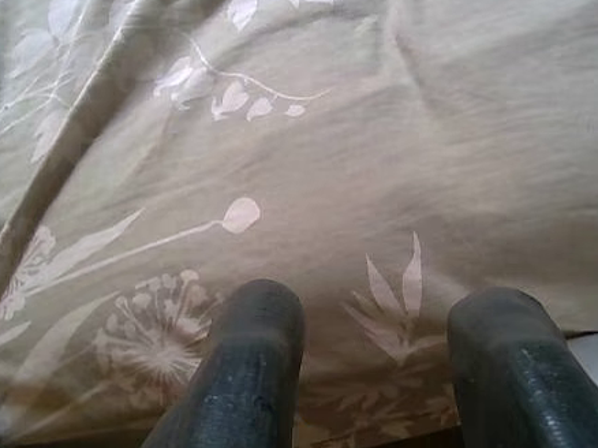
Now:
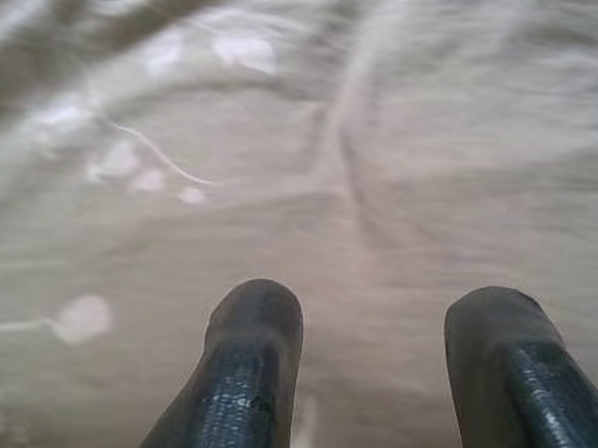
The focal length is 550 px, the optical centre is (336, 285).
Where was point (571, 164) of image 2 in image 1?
[589, 13]
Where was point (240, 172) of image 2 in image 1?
[326, 85]
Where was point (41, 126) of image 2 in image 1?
[171, 88]
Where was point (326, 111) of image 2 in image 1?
[381, 21]
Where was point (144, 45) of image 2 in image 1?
[228, 6]
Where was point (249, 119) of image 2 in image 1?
[323, 43]
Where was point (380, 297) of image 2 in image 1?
[451, 151]
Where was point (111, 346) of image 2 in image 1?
[265, 228]
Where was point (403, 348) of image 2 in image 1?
[476, 185]
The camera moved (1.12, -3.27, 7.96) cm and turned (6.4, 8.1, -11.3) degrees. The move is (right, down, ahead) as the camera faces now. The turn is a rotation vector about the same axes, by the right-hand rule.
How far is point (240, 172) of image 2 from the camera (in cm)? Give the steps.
Match in image 1: (326, 85)
Lens distortion: small
Without the rotation = (326, 85) rotated by (-6.4, -8.1, 11.3) degrees = (282, 145)
Shift in x = 282 - 240 = 42 px
Pixels from centre = 282 - 336 = -54 px
Depth = (focal length × move right - pixels from centre × move ahead) / shift = (550 × 1.12 - (-54) × 7.96) / 42 = (616 - (-429.84)) / 42 = 1045.84 / 42 = 24.9 cm
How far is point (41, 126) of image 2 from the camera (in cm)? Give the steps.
Match in image 1: (171, 88)
Lens distortion: small
Without the rotation = (171, 88) rotated by (-6.4, -8.1, 11.3) degrees = (128, 111)
Shift in x = 128 - 41 = 87 px
Pixels from centre = 128 - 336 = -208 px
Depth = (focal length × move right - pixels from centre × move ahead) / shift = (550 × 1.12 - (-208) × 7.96) / 87 = (616 - (-1655.68)) / 87 = 2271.68 / 87 = 26.1 cm
